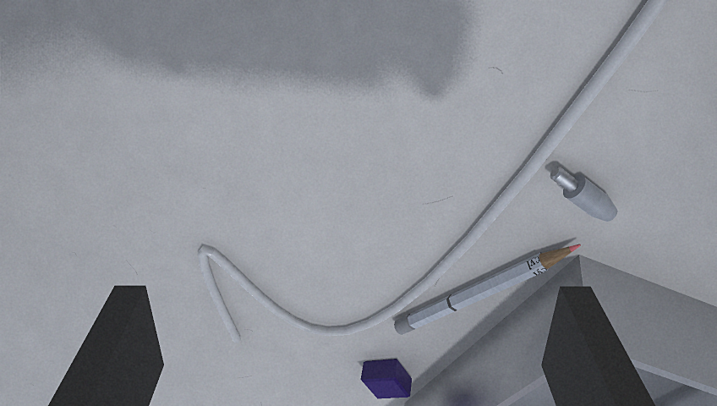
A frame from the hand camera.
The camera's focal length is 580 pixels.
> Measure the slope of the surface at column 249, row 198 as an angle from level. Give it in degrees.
0°
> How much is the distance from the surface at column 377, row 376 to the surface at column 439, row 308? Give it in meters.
0.080 meters
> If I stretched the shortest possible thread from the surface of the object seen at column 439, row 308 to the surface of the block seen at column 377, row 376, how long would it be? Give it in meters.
0.040 meters
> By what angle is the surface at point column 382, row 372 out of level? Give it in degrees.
90°
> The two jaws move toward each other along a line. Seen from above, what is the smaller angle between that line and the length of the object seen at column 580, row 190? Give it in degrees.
36°
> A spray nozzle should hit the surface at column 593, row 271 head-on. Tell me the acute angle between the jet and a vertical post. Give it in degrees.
90°
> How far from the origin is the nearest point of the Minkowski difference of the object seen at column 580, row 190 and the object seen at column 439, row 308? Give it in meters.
0.019 meters
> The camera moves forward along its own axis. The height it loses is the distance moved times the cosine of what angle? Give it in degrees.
48°
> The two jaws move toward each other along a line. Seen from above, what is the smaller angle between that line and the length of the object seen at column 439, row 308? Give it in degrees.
51°
